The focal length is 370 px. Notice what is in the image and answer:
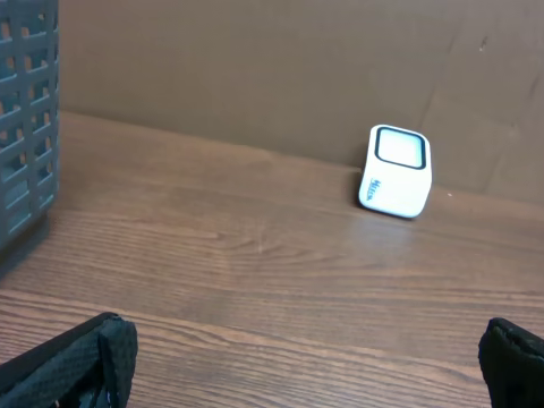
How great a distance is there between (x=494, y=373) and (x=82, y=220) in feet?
1.313

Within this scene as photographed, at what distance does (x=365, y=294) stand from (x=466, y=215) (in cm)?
27.1

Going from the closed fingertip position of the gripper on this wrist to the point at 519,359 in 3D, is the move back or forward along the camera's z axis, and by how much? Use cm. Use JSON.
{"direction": "back", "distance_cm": 2.0}

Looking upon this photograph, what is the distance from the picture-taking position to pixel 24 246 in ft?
1.127

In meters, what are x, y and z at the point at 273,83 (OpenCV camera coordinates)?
(0.004, -0.190, 0.582)

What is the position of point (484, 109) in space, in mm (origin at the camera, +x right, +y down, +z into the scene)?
(334, -149, 549)

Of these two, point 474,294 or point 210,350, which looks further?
point 474,294

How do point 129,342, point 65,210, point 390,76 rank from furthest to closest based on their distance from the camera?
point 390,76
point 65,210
point 129,342

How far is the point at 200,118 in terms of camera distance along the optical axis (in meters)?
0.631

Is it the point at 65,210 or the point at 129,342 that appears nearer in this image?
the point at 129,342

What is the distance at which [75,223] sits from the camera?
1.279 feet

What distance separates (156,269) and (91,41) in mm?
435

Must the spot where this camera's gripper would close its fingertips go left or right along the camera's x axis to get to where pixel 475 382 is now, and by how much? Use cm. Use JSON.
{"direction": "right", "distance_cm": 15.7}

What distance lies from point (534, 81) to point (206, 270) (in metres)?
0.544

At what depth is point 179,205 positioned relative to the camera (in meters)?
0.446

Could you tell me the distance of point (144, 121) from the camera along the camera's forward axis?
650 millimetres

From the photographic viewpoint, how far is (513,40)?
496 millimetres

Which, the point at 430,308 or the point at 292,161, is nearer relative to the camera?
the point at 430,308

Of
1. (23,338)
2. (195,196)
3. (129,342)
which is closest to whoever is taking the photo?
(129,342)

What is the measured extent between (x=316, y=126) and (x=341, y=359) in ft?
1.334

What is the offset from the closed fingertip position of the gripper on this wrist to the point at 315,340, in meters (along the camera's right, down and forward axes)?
(0.029, 0.079, 0.206)

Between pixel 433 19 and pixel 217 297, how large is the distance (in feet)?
1.551

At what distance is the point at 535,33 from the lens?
1.598ft

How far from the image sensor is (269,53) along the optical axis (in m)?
0.561

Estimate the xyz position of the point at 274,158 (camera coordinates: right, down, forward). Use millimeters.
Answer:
(6, -75, 603)

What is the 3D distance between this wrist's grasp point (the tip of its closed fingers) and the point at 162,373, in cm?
20.4

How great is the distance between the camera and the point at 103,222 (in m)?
0.398
